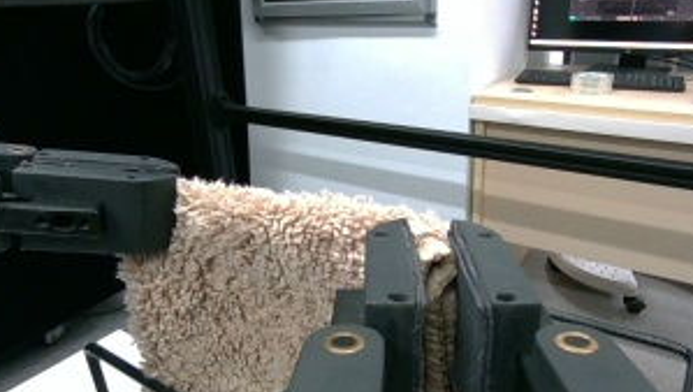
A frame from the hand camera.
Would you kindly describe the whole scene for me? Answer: Dark gripper jaws in the foreground are holding a beige, fluffy piece of cloth, with another dark gripper at its left side. A black bar crosses the view behind it. In the background there is a pale wall and a light wood desk with a computer monitor and keyboard.
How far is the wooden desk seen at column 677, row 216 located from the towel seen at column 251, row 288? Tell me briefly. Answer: Just about 1300 mm.
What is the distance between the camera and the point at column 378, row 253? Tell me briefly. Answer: That's 89 mm.
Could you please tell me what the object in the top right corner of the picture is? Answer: It is a computer monitor.
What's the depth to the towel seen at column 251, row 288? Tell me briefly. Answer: 146 mm, roughly.
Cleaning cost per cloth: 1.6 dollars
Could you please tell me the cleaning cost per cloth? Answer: The cleaning cost per cloth is 1.6 dollars.
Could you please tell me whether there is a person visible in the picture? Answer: No, there is no person visible in the picture.
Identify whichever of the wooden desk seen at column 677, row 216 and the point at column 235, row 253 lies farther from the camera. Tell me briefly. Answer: The wooden desk seen at column 677, row 216 is deeper.
